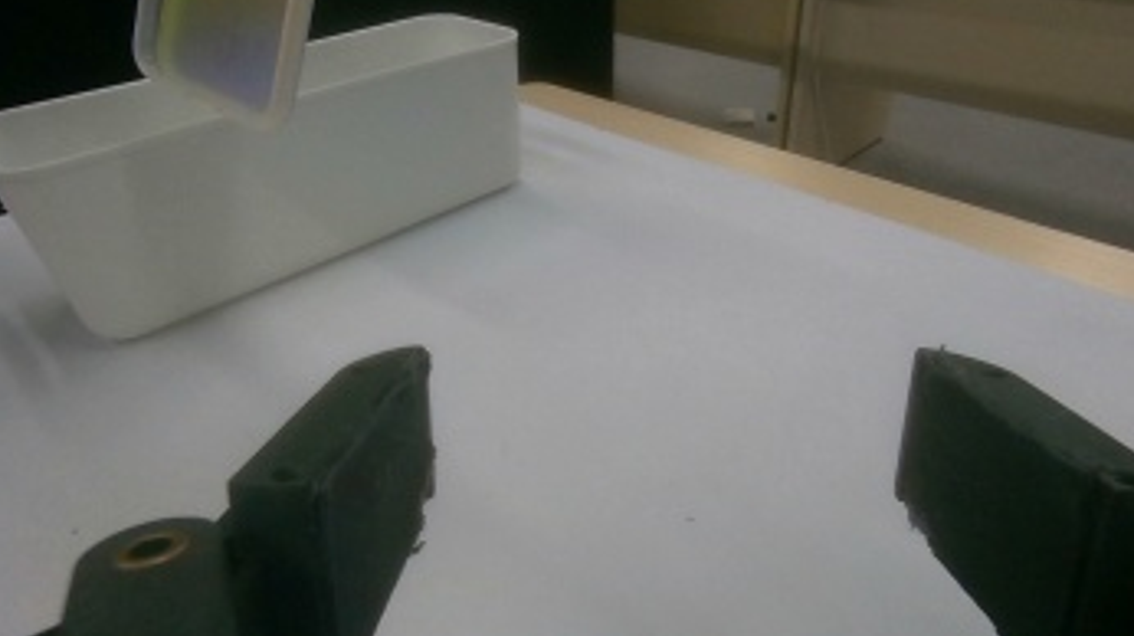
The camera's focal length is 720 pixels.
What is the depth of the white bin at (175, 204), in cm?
35.8
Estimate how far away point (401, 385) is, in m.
0.086
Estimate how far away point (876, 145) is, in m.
2.169
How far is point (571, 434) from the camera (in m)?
0.285
